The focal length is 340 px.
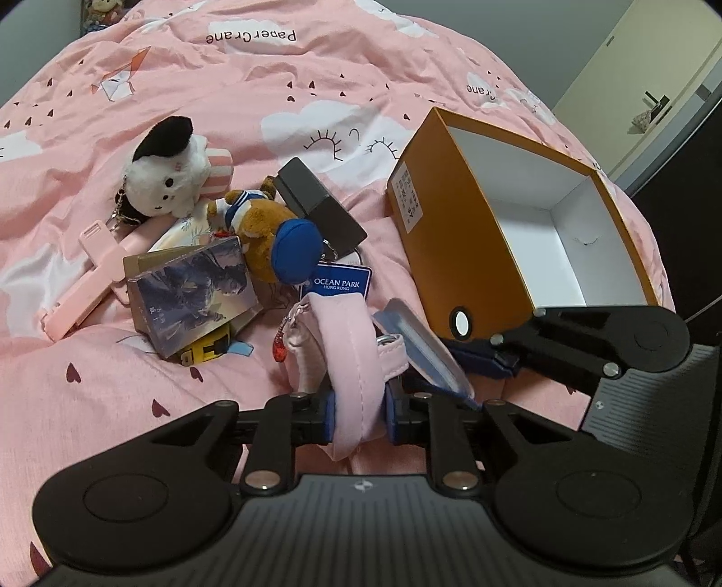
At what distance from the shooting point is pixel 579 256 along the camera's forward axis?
16.96 inches

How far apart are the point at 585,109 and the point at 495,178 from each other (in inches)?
94.73

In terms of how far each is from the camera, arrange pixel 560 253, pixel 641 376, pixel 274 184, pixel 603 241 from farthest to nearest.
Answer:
pixel 560 253 > pixel 603 241 > pixel 274 184 > pixel 641 376

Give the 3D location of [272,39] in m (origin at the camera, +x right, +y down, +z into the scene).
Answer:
(-0.170, -0.494, 0.477)

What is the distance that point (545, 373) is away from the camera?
5.62 inches

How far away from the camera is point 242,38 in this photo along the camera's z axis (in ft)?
1.467

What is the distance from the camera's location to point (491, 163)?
13.80 inches

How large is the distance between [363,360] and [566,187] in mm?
460

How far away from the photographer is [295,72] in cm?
43.5

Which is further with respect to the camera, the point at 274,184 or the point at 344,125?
the point at 344,125

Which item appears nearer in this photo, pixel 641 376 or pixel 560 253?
pixel 641 376

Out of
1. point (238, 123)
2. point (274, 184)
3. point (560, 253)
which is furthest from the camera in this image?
point (560, 253)

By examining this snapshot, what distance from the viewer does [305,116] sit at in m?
0.376

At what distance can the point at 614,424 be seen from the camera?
9.6 cm

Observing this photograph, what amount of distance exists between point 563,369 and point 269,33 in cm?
69.1

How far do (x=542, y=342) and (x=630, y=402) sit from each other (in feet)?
0.178

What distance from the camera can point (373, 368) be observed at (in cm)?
13.2

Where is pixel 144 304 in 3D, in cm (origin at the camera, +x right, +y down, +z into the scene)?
(-14.0, 0.2, 18.5)

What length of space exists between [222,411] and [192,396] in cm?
10.8

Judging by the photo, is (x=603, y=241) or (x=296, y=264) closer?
(x=296, y=264)

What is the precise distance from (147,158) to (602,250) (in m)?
0.548

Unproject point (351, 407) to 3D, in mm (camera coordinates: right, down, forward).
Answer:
(-4, 40, 125)

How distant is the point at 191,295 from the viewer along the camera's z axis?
0.698 feet
